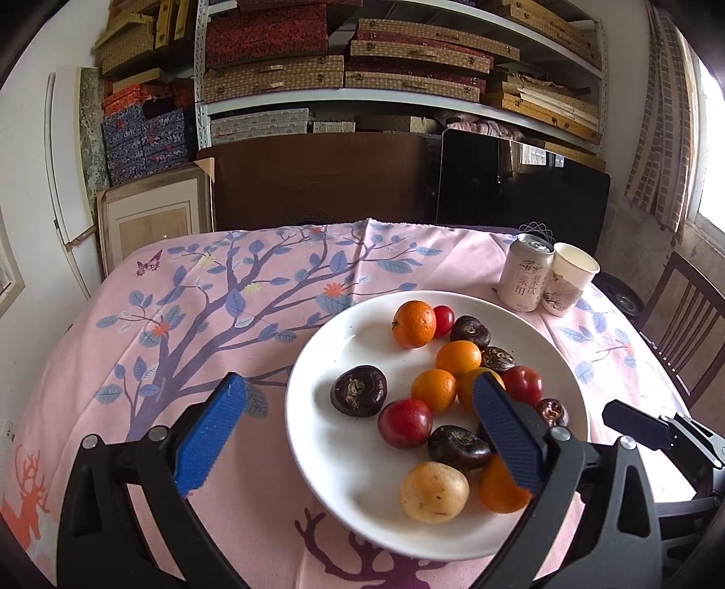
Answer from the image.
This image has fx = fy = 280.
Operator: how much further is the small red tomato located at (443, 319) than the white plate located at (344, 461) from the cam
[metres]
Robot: 0.094 meters
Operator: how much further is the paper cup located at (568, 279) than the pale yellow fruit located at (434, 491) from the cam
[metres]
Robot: 0.155 meters
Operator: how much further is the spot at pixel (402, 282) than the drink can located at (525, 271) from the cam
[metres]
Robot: 0.073 meters
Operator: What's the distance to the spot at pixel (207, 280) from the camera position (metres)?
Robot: 0.361 meters
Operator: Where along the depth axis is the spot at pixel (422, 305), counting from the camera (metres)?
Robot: 0.259 meters
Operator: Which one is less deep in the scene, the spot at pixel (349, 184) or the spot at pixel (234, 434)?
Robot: the spot at pixel (234, 434)
